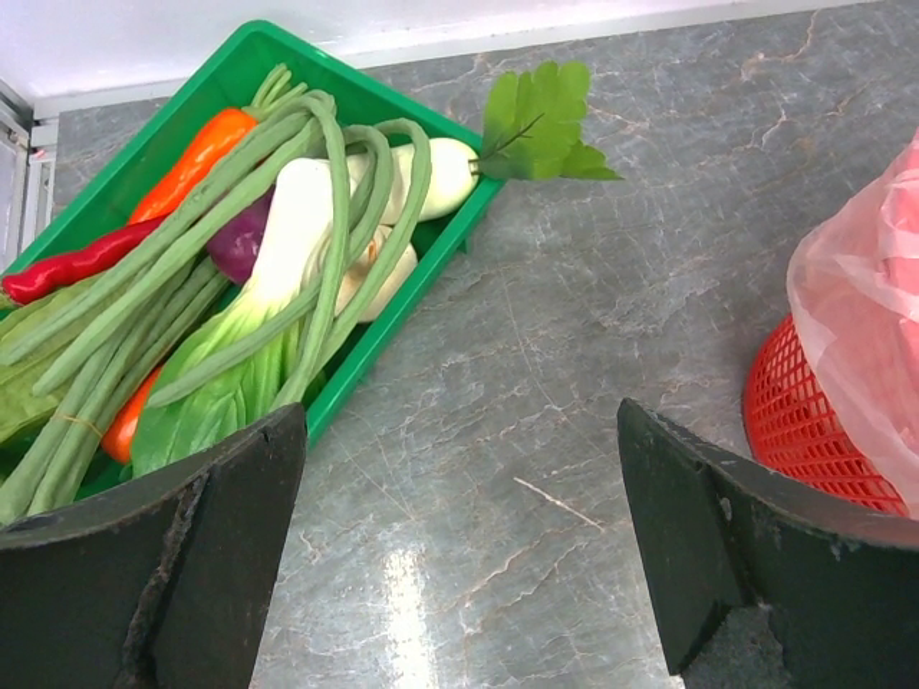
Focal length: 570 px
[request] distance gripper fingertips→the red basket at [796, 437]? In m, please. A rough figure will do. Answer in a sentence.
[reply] The distance separating the red basket at [796, 437] from the fingertips is 0.25 metres.
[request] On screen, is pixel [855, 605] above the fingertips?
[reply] No.
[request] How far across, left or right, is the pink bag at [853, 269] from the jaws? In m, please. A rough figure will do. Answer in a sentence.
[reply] Seen from the wrist camera, the pink bag at [853, 269] is offset from the fingertips by 0.15 metres to the right.
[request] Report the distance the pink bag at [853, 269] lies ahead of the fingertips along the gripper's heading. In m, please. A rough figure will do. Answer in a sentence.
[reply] Depth-wise, along the approach, the pink bag at [853, 269] lies in front of the fingers by 0.07 metres.
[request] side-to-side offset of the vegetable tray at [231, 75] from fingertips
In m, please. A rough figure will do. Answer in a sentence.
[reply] The TCP must translate sideways to align with the vegetable tray at [231, 75], by 0.18 metres to the left.
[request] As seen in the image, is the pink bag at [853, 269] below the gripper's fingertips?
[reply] No.
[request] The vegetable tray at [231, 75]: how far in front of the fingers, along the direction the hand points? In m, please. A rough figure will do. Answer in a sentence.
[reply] Moving straight along its axis, the tool tip reaches the level of the vegetable tray at [231, 75] after 0.36 metres.
